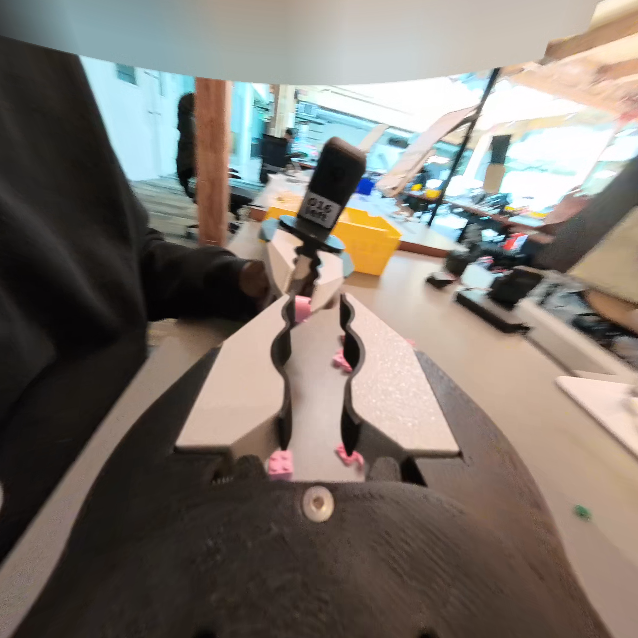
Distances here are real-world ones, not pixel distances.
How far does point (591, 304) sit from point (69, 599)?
47.2 cm

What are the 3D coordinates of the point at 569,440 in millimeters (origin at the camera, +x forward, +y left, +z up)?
(297, -278, -135)

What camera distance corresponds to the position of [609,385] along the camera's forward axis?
1.345 ft

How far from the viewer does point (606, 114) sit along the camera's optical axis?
15.426 feet

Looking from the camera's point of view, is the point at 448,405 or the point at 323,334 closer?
the point at 448,405

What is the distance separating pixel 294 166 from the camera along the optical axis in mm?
2169

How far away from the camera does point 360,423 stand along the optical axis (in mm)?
70

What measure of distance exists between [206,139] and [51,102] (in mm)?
1772

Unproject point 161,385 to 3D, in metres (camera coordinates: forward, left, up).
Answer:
(0.244, 0.144, -0.061)

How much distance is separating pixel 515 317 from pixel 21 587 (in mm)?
668

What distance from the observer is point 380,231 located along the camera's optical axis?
542 millimetres

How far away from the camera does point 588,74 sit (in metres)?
4.670

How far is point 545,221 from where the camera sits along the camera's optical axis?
78.49 inches

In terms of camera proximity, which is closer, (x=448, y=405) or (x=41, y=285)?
(x=448, y=405)

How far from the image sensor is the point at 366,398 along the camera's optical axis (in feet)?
0.248

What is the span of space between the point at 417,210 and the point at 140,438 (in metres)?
4.903

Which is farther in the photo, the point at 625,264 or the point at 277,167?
the point at 277,167
